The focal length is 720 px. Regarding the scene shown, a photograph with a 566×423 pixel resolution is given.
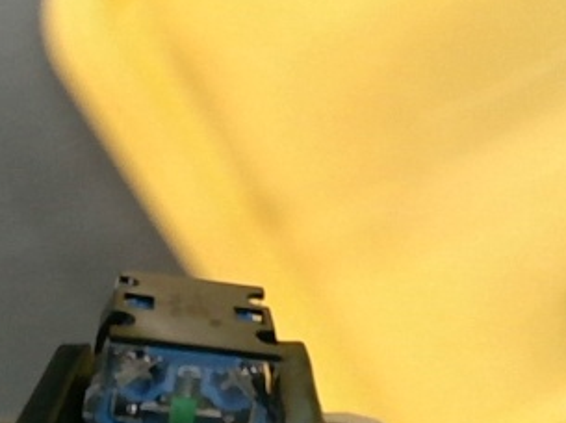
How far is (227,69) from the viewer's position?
0.248 metres

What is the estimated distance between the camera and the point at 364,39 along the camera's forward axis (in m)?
0.252

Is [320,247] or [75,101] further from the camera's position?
[320,247]

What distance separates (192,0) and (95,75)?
0.045 metres

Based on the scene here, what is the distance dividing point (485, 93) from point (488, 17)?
0.029 meters

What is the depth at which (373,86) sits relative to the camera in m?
0.261

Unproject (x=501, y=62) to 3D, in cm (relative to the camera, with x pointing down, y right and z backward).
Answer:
(-5.5, 7.9, -26.6)

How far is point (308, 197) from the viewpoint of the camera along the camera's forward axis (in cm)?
27.9

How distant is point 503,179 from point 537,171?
0.014 metres

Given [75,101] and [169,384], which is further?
[75,101]

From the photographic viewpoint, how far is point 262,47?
0.246 meters

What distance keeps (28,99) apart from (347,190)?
4.87 inches

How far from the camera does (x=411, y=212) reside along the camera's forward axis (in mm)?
290

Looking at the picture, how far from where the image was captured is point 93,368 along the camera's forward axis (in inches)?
5.53

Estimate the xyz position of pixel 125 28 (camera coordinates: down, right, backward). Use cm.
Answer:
(-5.9, -5.1, -22.5)

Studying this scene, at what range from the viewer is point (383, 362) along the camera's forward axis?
0.326 meters
